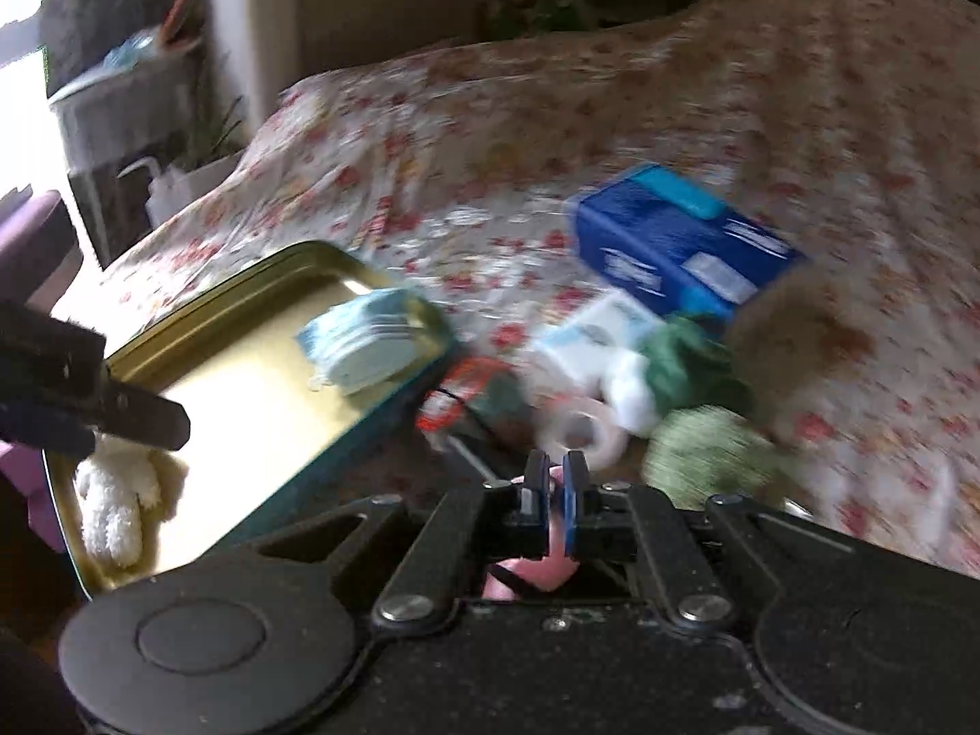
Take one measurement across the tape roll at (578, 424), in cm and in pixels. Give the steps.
Physical size ≈ 5.1 cm
Opposite edges: (542, 424), (627, 442)
Size in the image = sqrt((627 - 542)^2 + (442 - 424)^2) = 87 px
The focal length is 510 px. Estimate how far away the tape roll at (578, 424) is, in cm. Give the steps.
Depth = focal length * physical size / size in the image = 510 * 5.1 / 87 = 29.9 cm
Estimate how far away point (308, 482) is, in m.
0.241
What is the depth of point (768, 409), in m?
0.310
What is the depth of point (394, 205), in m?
0.454
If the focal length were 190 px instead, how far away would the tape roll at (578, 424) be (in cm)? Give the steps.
Depth = focal length * physical size / size in the image = 190 * 5.1 / 87 = 11.1 cm
